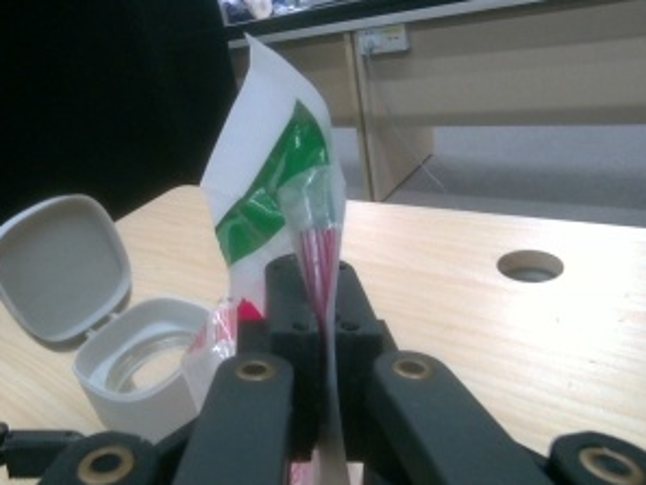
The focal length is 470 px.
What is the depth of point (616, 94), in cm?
133.3
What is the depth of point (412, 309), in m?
0.386
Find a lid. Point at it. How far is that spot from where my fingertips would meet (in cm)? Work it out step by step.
Where the fingertips would meet: at (297, 286), depth ≈ 11.2 cm
Lid: at (57, 264), depth ≈ 26.5 cm
Forward = object depth - fingertip depth = 26.5 - 11.2 = 15.3 cm
Right of the fingertips ≈ -12.2 cm
Down from the fingertips ≈ -0.3 cm
Straight-line distance = sqrt(forward^2 + right^2 + down^2) = sqrt(15.3^2 + (-12.2)^2 + (-0.3)^2) = 19.6 cm
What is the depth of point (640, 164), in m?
1.761
